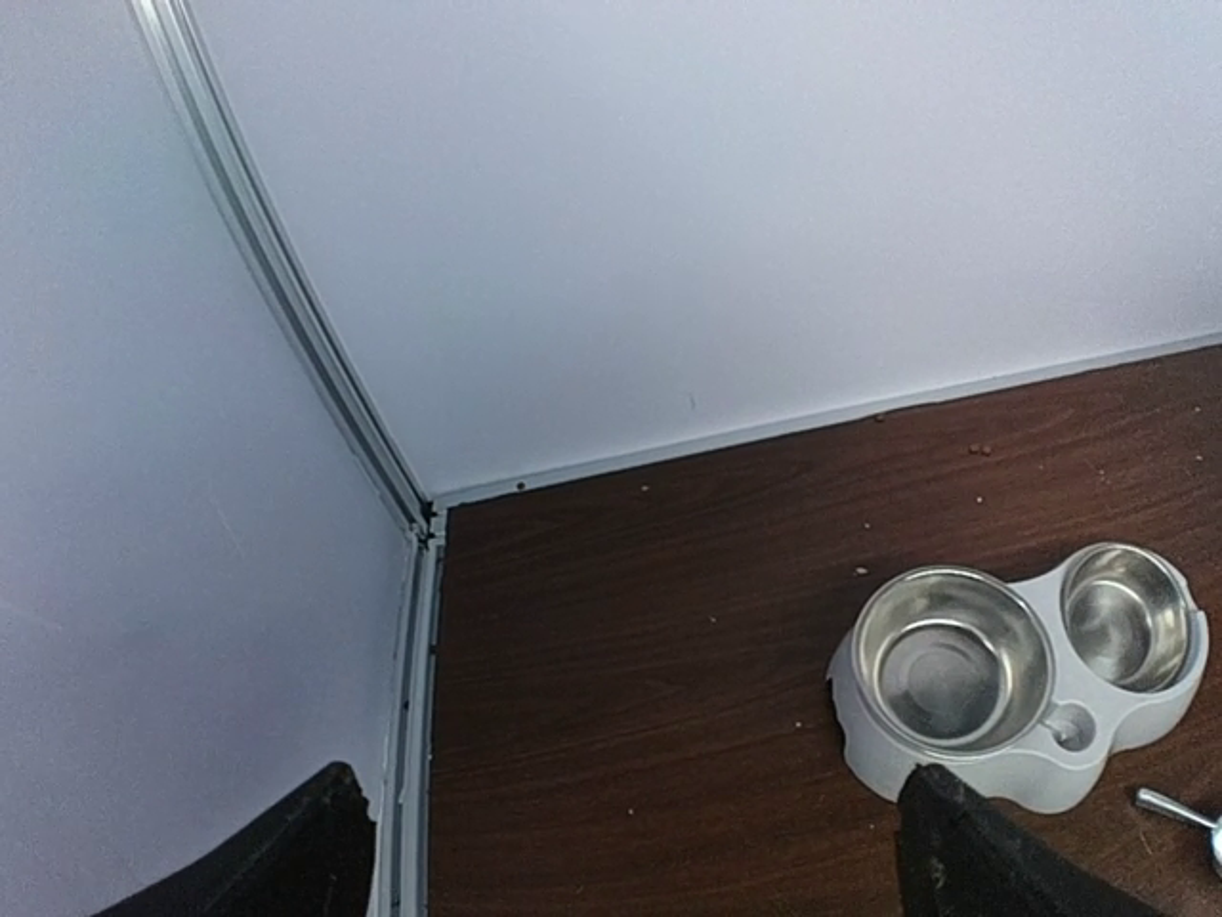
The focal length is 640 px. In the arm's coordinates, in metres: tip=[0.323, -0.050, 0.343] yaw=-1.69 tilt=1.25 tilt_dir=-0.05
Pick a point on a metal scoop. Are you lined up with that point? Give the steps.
Metal scoop: pixel (1148, 801)
Where the gripper would land if it went straight down: below the picture
Offset right in the picture ~ 0.293 m
Offset up in the picture ~ 0.039 m
Picture right, in the arm's axes = (cos(yaw), sin(yaw)) = (cos(-1.69), sin(-1.69)) = (-0.119, -0.993)
Picture up, in the arm's axes = (-sin(yaw), cos(yaw)) = (0.993, -0.119)
Move = offset right * picture right + offset up * picture up = 0.293 * (-0.119, -0.993) + 0.039 * (0.993, -0.119) = (0.004, -0.296) m
New position = tip + move = (0.323, -0.050) + (0.004, -0.296) = (0.327, -0.346) m
Distance to move = sqrt(0.004**2 + (-0.296)**2) = 0.296 m
Lined up (within 0.02 m)? 0.296 >= 0.02, so no
